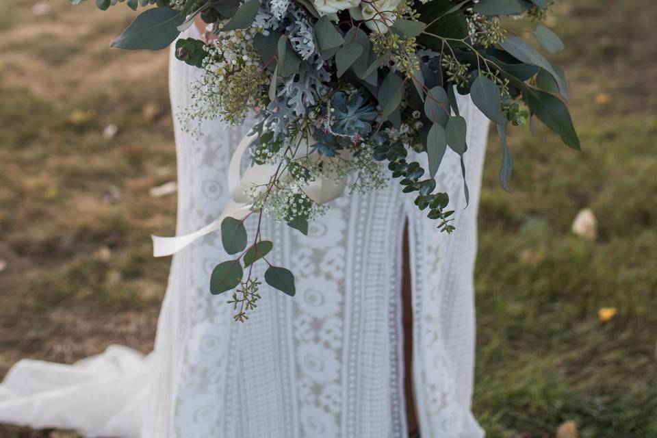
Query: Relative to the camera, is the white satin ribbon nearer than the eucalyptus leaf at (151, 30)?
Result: No.
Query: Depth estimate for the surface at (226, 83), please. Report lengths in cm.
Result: 118 cm.
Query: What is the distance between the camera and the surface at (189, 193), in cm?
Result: 148 cm.
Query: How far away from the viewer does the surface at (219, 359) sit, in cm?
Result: 150 cm.
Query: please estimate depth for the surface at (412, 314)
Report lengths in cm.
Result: 153 cm.
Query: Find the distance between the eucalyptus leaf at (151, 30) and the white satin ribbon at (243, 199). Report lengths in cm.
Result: 28 cm.
